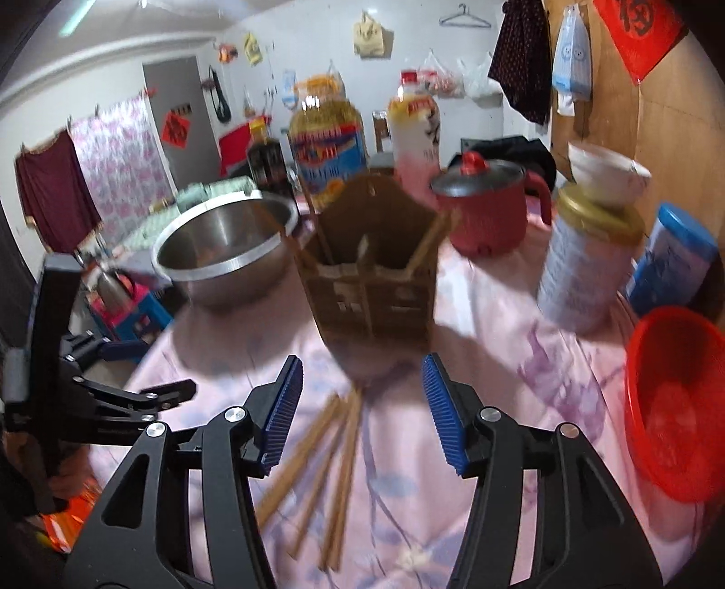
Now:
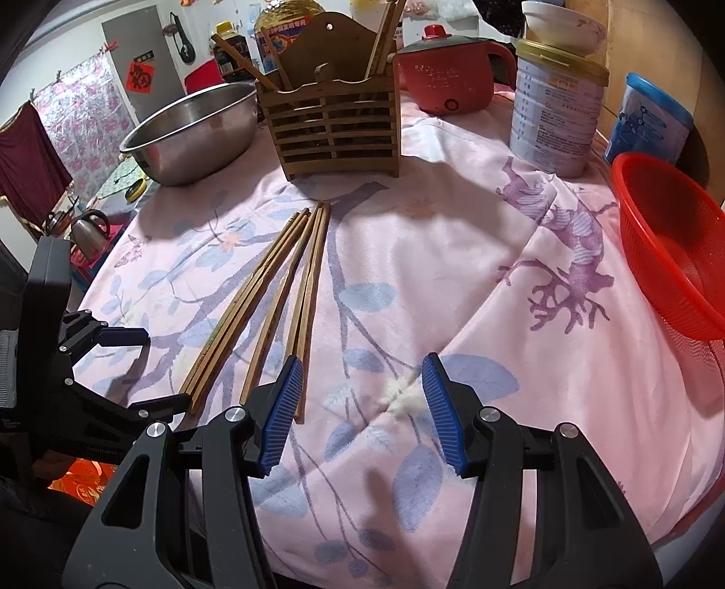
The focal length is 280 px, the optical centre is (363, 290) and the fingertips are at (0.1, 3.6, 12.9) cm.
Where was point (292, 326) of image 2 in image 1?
[332, 504]
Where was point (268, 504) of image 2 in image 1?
out of view
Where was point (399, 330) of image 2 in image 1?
[416, 515]
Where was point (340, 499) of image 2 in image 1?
out of view
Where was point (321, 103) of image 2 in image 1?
[360, 287]
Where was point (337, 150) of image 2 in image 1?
[373, 325]
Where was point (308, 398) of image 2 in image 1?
[343, 555]
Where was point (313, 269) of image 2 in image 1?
[349, 456]
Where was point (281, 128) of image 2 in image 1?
[319, 298]
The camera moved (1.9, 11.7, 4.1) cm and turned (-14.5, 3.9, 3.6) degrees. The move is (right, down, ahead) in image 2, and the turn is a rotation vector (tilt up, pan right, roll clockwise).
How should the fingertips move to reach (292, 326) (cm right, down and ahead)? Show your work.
In image 1: (332, 504)
Lens distortion: too large to triangulate
Estimated depth: about 20.2 cm
Right of the camera = (x - centre x) * depth / focal length = (292 - 363) * 20.2 / 280 = -5.1 cm
Down from the camera = (y - centre y) * depth / focal length = (326 - 290) * 20.2 / 280 = 2.6 cm
From the fingertips = (right, down, depth) - fingertips = (-5.1, 2.6, 20.2) - (0.1, 3.6, 12.9) = (-5.2, -1.0, 7.3) cm
Would the fingertips close on that exact spot? no
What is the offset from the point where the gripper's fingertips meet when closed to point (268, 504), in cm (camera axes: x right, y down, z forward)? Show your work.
In image 1: out of view, so can't triangulate
Estimated depth: about 12.2 cm
Right of the camera: about -5.6 cm
Down from the camera: about 12.7 cm
From the fingertips = (right, down, depth) - fingertips = (-5.6, 12.7, 12.2) - (0.1, 3.6, 12.9) = (-5.7, 9.1, -0.7) cm
Would the fingertips close on that exact spot? no
